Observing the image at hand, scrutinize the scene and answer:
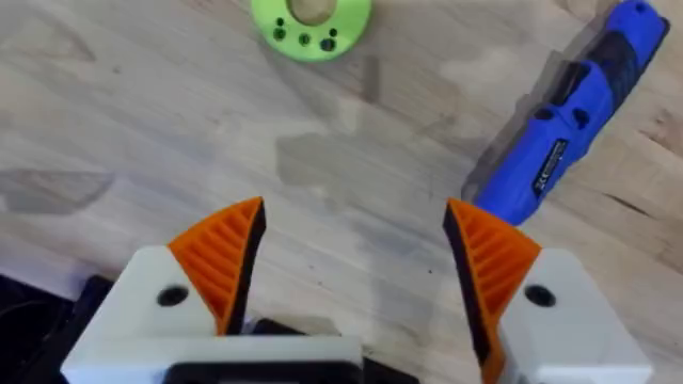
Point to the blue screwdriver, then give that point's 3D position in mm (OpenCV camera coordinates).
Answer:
(576, 140), at (183, -37, 309)

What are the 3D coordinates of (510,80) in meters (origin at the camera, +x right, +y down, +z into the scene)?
(0.138, -0.089, 0.329)

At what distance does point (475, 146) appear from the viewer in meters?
0.351

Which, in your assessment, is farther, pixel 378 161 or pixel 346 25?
pixel 378 161

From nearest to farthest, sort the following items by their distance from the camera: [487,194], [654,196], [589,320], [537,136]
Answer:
[589,320] < [537,136] < [487,194] < [654,196]

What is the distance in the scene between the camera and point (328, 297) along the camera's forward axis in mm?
413

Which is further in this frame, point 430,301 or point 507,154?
point 430,301

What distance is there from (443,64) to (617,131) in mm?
175

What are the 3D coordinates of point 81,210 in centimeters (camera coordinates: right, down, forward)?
(-24.5, 2.2, 36.1)

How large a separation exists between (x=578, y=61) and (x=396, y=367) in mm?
369

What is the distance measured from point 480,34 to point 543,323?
0.267 meters

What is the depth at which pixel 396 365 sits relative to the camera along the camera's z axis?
458 mm

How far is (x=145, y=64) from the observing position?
312 mm

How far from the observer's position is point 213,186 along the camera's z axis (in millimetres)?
356

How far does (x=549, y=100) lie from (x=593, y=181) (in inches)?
4.23

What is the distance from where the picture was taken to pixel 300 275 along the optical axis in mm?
401

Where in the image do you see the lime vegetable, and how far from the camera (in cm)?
(312, 16), 29.9 cm

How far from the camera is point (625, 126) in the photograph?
35.0 cm

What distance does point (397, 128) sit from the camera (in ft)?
1.121
